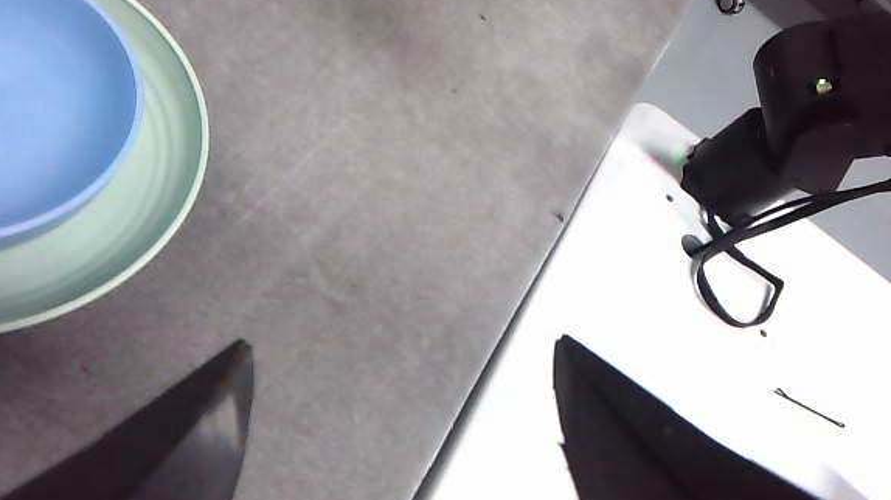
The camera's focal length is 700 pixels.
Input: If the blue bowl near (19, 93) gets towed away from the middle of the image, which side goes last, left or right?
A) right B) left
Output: A
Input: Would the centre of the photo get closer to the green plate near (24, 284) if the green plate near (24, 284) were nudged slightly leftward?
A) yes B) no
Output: B
